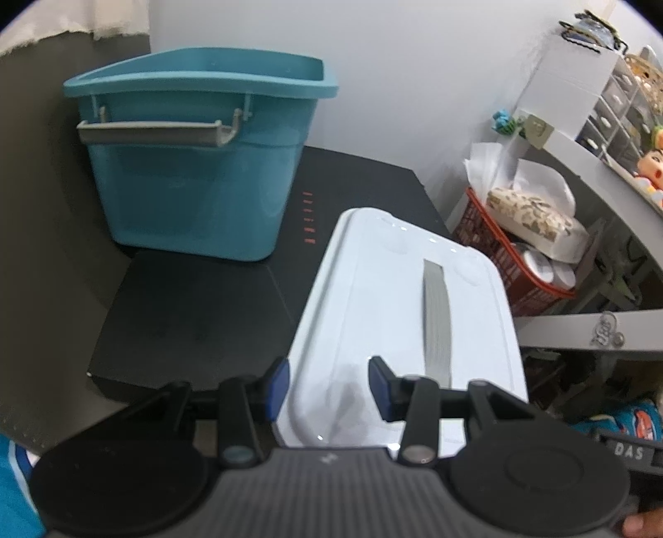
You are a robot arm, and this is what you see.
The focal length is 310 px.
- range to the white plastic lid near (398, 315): 210 millimetres
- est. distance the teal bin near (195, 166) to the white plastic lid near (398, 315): 170 millimetres
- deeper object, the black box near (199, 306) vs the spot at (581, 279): the spot at (581, 279)
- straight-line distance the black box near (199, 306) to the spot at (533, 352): 752 millimetres
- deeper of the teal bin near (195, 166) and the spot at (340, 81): the spot at (340, 81)
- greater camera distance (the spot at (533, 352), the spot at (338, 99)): the spot at (533, 352)
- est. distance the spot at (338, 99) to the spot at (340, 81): 31 millimetres
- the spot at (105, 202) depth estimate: 189 millimetres
